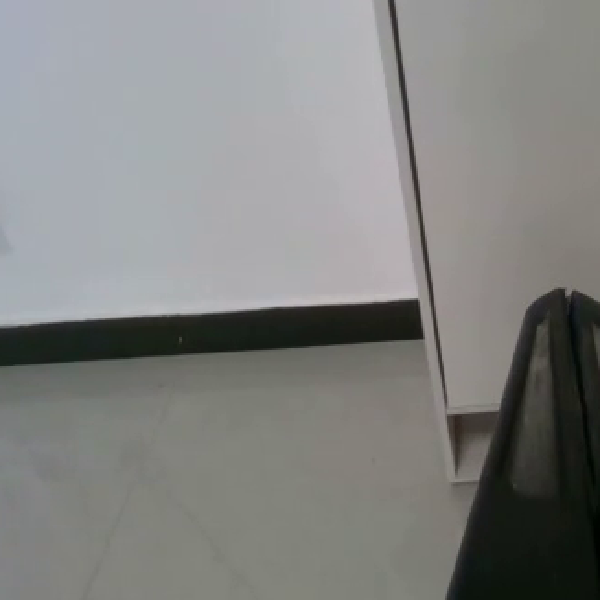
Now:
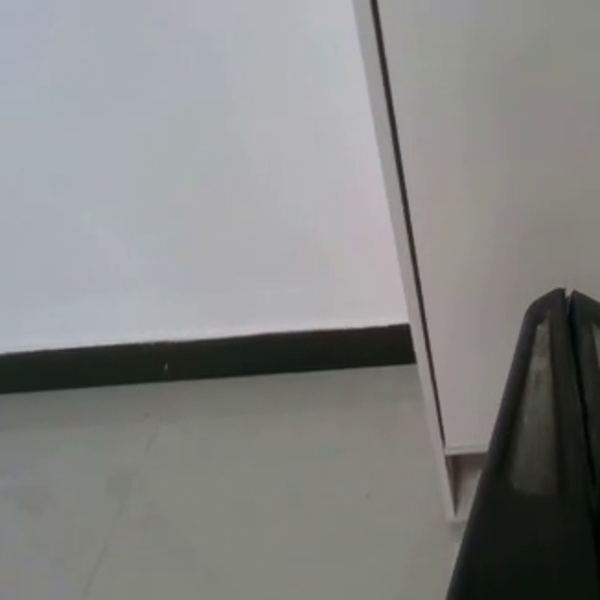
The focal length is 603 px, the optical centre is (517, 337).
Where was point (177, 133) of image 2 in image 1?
[195, 111]
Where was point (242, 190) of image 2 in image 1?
[254, 167]
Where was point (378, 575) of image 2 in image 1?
[382, 531]
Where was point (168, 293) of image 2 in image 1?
[182, 267]
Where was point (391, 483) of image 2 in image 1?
[394, 448]
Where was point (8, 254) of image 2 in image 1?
[31, 228]
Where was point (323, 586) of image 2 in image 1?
[330, 541]
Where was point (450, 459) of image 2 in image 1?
[451, 419]
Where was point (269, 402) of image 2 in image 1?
[278, 373]
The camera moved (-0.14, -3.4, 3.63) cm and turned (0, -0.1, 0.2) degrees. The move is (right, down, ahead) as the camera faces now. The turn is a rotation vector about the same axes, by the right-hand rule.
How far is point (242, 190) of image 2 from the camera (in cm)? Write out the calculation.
Same point in image 1: (254, 167)
Lens distortion: small
With the camera's turn undone = (254, 167) rotated by (0, 0.1, -0.2) degrees = (255, 168)
Shift in y = 168 - 190 = -22 px
Pixels from centre = 168 - 337 = -169 px
Depth = (focal length × move down - pixels from centre × move ahead) / shift = (603 × (-3.4) - (-169) × 3.63) / (-22) = (-2050.2 - (-613.47)) / (-22) = -1436.73 / (-22) = 65.3 cm
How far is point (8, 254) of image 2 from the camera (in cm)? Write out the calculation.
Same point in image 1: (31, 228)
Lens distortion: small
With the camera's turn undone = (31, 228) rotated by (0, 0.1, -0.2) degrees = (32, 230)
Shift in x = 32 - 8 = 24 px
Pixels from centre = 32 - 517 = -485 px
Depth = (focal length × move right - pixels from centre × move ahead) / shift = (603 × (-0.14) - (-485) × 3.63) / 24 = (-84.42 - (-1760.55)) / 24 = 1676.13 / 24 = 69.8 cm
